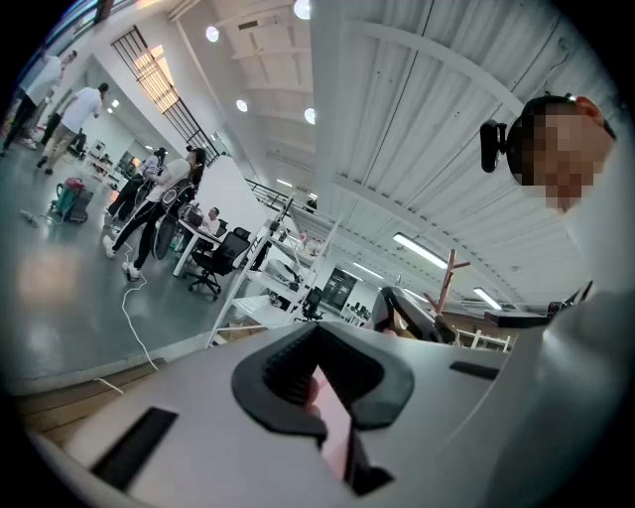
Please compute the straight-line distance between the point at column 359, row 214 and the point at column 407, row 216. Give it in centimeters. approximately 106.6 centimeters
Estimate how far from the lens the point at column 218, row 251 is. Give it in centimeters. approximately 221.6 centimeters
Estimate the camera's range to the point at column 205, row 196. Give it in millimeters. approximately 4229 millimeters
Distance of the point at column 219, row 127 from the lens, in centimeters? approximately 409.6 centimeters
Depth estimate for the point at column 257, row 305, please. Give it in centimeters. approximately 174.5 centimeters
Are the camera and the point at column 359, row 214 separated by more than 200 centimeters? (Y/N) Y
